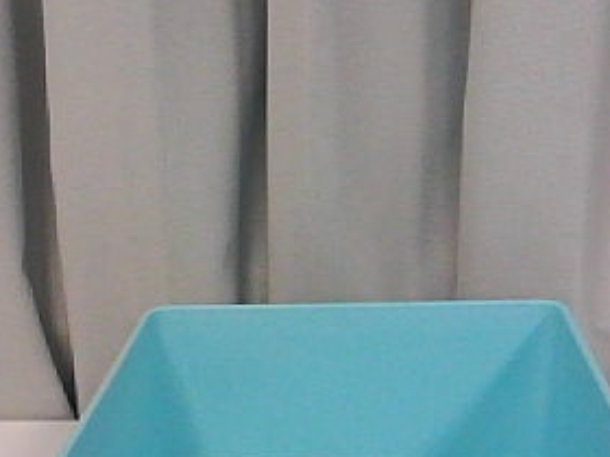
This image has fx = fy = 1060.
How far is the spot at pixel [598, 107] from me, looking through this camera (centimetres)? approximately 58.8 cm
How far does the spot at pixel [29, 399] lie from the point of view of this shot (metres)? approximately 0.690 m
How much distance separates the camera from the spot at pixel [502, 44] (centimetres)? approximately 57.3 cm
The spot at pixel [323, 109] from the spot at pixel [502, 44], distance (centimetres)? approximately 10.3 cm
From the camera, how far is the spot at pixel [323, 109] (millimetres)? approximately 600 mm
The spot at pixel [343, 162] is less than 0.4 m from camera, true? nope
